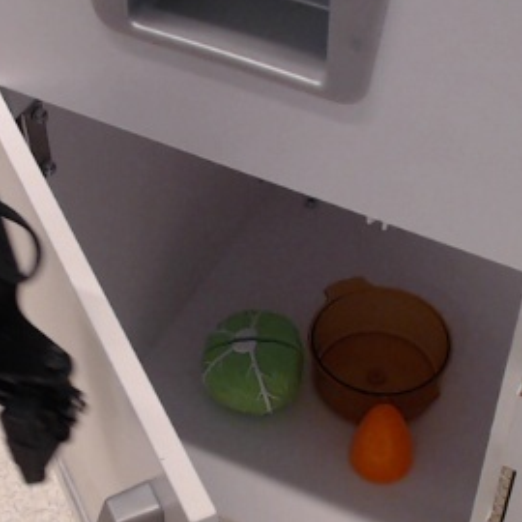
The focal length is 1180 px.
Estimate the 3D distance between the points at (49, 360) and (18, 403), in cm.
2.1
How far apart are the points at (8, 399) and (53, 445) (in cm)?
4.2
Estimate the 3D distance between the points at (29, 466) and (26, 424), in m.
0.033
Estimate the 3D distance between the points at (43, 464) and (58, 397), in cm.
3.7
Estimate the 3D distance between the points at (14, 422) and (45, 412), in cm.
1.2
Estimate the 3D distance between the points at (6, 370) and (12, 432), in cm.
2.9
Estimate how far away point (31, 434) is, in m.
0.420
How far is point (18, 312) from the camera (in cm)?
42.5
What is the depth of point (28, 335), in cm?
41.8
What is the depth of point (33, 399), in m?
0.416
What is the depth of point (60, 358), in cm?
40.9
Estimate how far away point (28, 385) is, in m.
0.416
